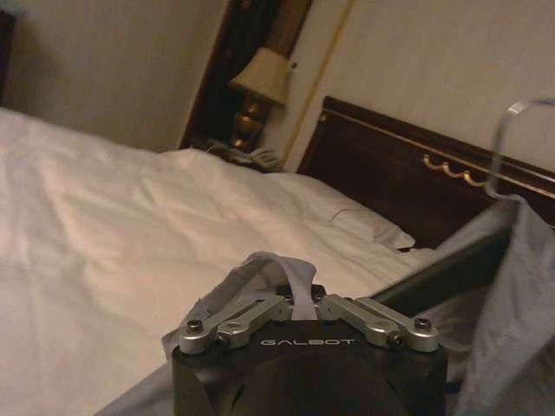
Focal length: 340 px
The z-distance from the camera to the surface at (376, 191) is 2.0 m.
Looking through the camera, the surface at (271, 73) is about 2.4 m away.
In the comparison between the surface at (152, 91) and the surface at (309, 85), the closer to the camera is the surface at (309, 85).
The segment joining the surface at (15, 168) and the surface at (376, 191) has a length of 1.7 m.
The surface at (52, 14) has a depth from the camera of 2.6 m.
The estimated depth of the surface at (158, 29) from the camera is 3.1 m.
